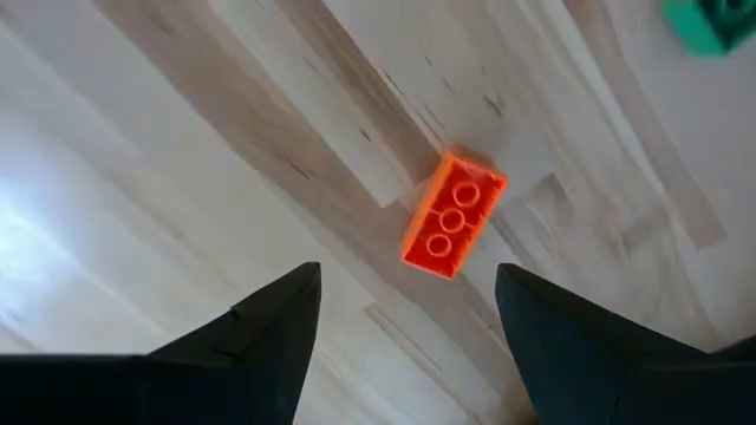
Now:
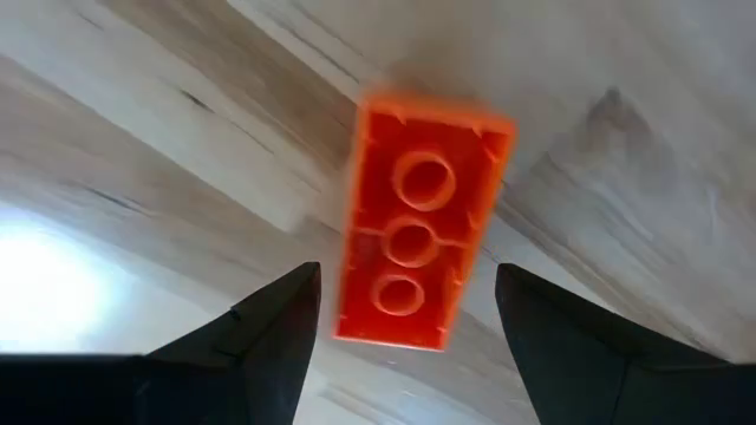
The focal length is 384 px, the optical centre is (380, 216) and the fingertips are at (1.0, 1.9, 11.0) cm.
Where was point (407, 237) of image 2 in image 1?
[451, 218]
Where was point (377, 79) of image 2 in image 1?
[449, 142]
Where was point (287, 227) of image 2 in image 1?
[384, 205]
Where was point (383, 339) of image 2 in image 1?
[424, 267]
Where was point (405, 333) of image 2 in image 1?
[436, 266]
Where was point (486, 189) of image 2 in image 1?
[490, 203]
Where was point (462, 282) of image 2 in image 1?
[470, 245]
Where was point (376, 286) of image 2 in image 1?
[430, 238]
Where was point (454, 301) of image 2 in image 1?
[464, 253]
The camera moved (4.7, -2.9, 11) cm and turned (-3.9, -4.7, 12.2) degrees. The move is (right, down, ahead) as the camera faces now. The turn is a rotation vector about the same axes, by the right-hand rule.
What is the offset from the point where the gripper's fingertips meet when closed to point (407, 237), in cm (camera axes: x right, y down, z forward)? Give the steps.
In image 1: (451, 218)
Lens distortion: small
Corrected for the turn = (451, 218) rotated by (3.9, 4.7, -12.2) degrees = (480, 173)
Parallax in x = 480 − 407 = 73 px
Pixels from centre = 480 − 380 = 100 px
Depth = (focal length × move right − pixels from centre × move ahead) / parallax = (384 × 4.7 − 100 × 11) / 73 = (1804.8 − 1100) / 73 = 704.8 / 73 = 9.7 cm
Right of the camera = (x − centre x) × depth / focal length = (407 − 380) × 9.7 / 384 = 0.7 cm
Down from the camera = (y − centre y) × depth / focal length = (237 − 216) × 9.7 / 384 = 0.5 cm
Offset = (right, down, depth) − fingertips = (0.7, 0.5, 9.7) − (1.0, 1.9, 11.0) = (-0.3, -1.4, -1.3) cm
Would the fingertips close on that exact spot? maybe
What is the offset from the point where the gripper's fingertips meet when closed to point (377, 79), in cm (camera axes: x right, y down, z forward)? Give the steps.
In image 1: (449, 142)
Lens distortion: small
Corrected for the turn = (449, 142) rotated by (3.9, 4.7, -12.2) degrees = (463, 96)
Parallax in x = 463 − 377 = 86 px
Pixels from centre = 463 − 380 = 83 px
Depth = (focal length × move right − pixels from centre × move ahead) / parallax = (384 × 4.7 − 83 × 11) / 86 = (1804.8 − 913) / 86 = 891.8 / 86 = 10.4 cm
Right of the camera = (x − centre x) × depth / focal length = (377 − 380) × 10.4 / 384 = -0.1 cm
Down from the camera = (y − centre y) × depth / focal length = (79 − 216) × 10.4 / 384 = -3.7 cm
Offset = (right, down, depth) − fingertips = (-0.1, -3.7, 10.4) − (1.0, 1.9, 11.0) = (-1.1, -5.6, -0.6) cm
Would the fingertips close on that exact spot? no
